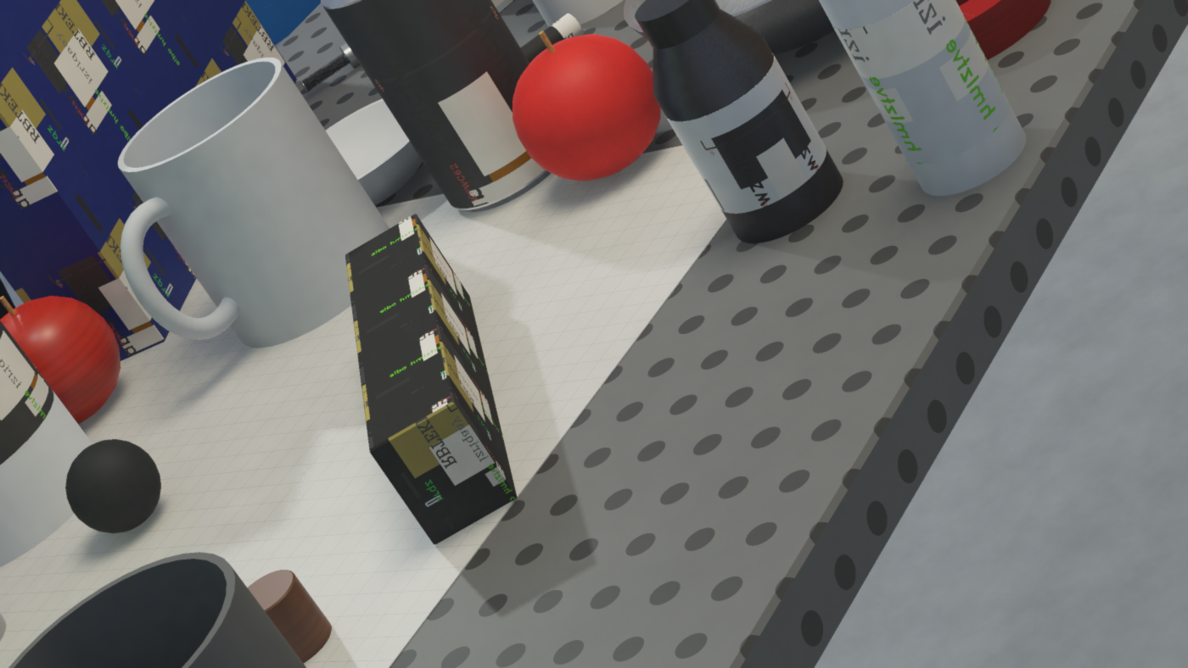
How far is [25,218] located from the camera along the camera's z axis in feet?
4.078

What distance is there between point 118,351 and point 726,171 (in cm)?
37.0

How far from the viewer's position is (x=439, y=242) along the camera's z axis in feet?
3.911

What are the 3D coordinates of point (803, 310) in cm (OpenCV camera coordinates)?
(7.7, -0.9, 95.1)

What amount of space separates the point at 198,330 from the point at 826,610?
0.439m

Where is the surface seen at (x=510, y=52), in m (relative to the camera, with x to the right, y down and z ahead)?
(-0.038, -0.127, 1.173)

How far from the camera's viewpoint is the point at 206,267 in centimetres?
117.8

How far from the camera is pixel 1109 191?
2.282 meters

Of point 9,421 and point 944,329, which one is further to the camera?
point 9,421

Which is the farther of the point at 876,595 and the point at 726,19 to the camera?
the point at 876,595

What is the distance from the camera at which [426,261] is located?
105.2cm

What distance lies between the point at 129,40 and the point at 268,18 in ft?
8.883

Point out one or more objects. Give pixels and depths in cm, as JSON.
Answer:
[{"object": "bolt", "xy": [331, 68], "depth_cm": 147.3}, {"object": "box", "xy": [426, 382], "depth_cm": 95.1}]

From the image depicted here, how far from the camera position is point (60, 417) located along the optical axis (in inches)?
45.65

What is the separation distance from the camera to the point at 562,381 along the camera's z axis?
100.6cm

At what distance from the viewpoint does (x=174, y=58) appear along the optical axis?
138.9 cm

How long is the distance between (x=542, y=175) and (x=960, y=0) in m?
0.212

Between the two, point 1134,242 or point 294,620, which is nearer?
point 294,620
